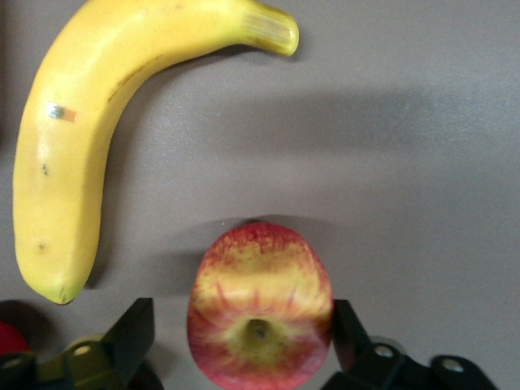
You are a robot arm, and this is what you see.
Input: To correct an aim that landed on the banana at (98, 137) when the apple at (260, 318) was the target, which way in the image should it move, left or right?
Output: right
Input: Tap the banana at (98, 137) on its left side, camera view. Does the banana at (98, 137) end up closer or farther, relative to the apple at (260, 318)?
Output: closer
